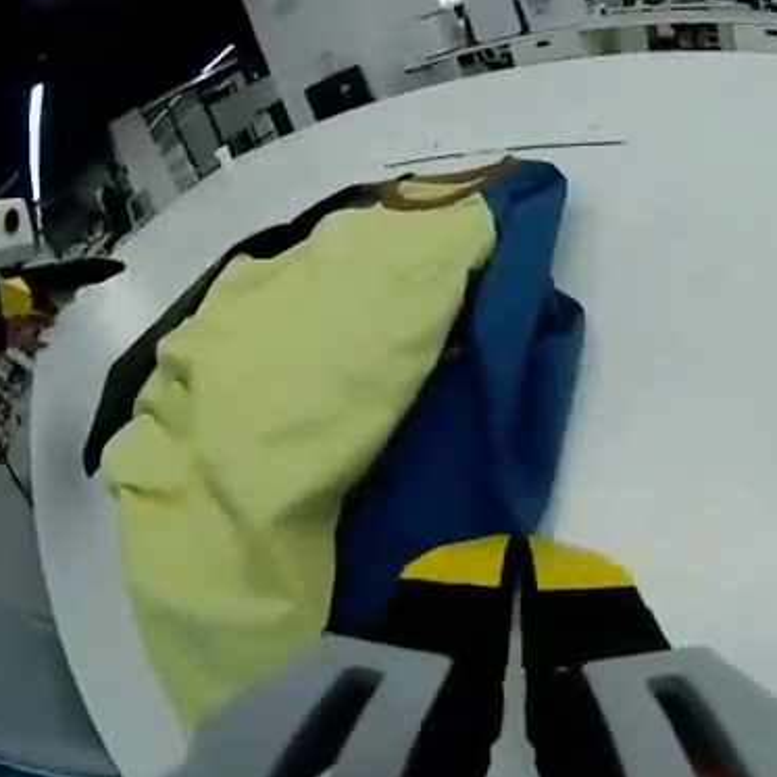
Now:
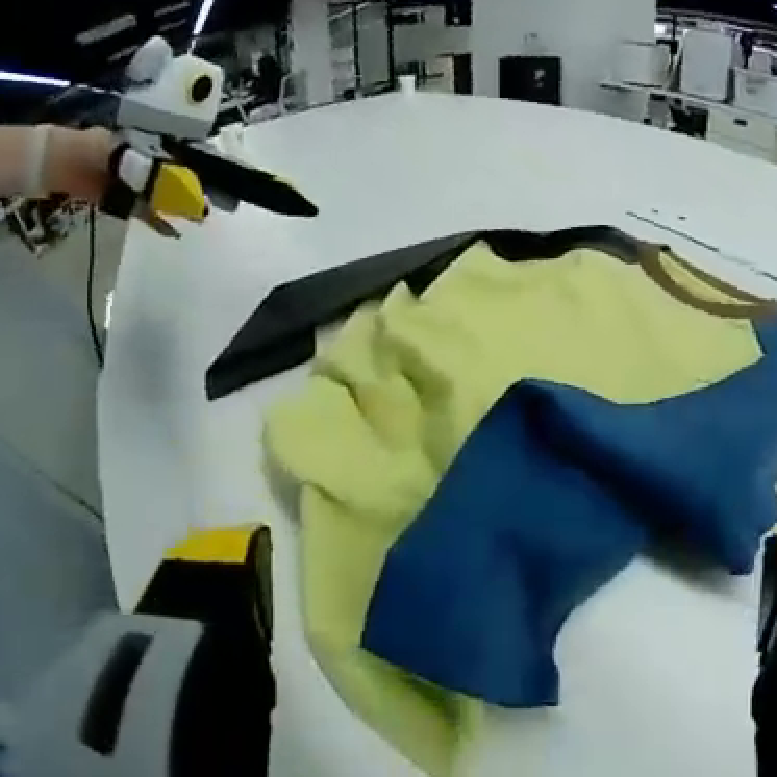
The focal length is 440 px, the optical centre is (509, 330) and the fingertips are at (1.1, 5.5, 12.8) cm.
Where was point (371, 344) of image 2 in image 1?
[161, 370]
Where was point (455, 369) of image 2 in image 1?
[209, 357]
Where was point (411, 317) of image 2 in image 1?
[179, 336]
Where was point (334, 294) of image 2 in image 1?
[146, 350]
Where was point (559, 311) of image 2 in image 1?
[304, 275]
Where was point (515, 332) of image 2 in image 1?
[265, 310]
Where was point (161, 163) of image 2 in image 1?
out of view
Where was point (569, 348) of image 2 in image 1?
[309, 300]
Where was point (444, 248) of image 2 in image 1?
[210, 273]
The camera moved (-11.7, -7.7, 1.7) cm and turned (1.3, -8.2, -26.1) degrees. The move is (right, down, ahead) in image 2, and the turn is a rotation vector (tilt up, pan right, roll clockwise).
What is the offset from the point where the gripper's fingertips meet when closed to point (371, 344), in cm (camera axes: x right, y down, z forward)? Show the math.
Same point in image 1: (161, 370)
Lens distortion: too large to triangulate
Depth by eye ≈ 26.3 cm
Right of the camera ≈ -8.5 cm
Down from the camera ≈ 0.9 cm
Offset = (right, down, depth) - fingertips = (-8.5, 0.9, 26.3) - (1.1, 5.5, 12.8) = (-9.6, -4.6, 13.5) cm
Between the fingers? no
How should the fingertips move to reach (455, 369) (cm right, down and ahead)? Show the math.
Same point in image 1: (209, 357)
Lens distortion: too large to triangulate
Depth by eye ≈ 22.6 cm
Right of the camera = (x - centre x) * depth / focal length = (455 - 509) * 22.6 / 440 = -2.8 cm
Down from the camera = (y - centre y) * depth / focal length = (369 - 330) * 22.6 / 440 = 2.0 cm
Offset = (right, down, depth) - fingertips = (-2.8, 2.0, 22.6) - (1.1, 5.5, 12.8) = (-3.9, -3.5, 9.8) cm
Between the fingers? no
